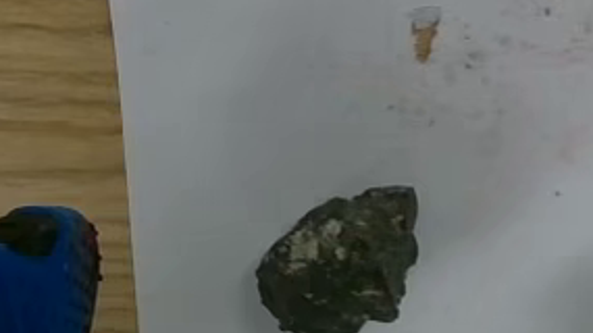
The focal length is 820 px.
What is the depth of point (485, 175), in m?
0.140
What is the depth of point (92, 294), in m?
0.115
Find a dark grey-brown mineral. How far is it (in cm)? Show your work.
Position in the image: (336, 275)
Edges: (258, 287), (417, 247)
Apparent size = √((417 − 258)² + (287 − 247)²) = 164 px
True size ≈ 2.7 cm
Distance = focal length × true size / apparent size = 820 × 2.7 / 164 = 13.5 cm
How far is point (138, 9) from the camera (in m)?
0.134
